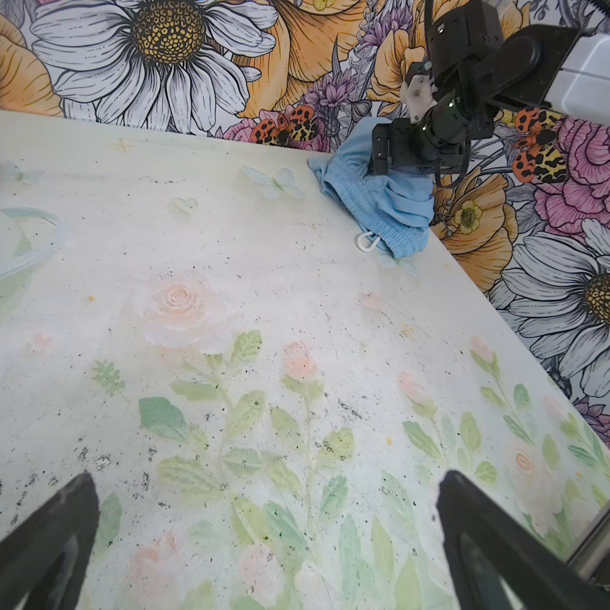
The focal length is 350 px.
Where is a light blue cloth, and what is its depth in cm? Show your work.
Position in the image: (390, 202)
Edges: (344, 142), (425, 246)
Apparent size = sqrt((425 - 344)^2 + (246 - 142)^2) = 132 px
True size: about 22.3 cm
Depth = focal length * true size / apparent size = 350 * 22.3 / 132 = 59.1 cm
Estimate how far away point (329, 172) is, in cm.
62.7
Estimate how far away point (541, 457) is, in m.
0.458
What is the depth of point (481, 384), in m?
0.501
